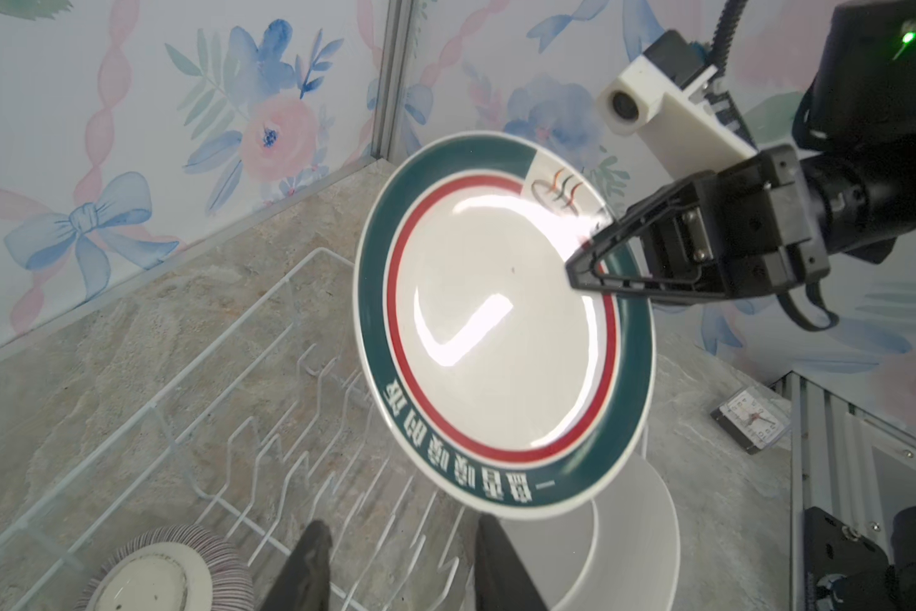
> To slide the striped ribbed bowl at (165, 601) away from the centre of the photo, which side of it should I push, left or right?
Right
> Which side of the photo is the dish rack at (257, 448) on, left or right?
Left
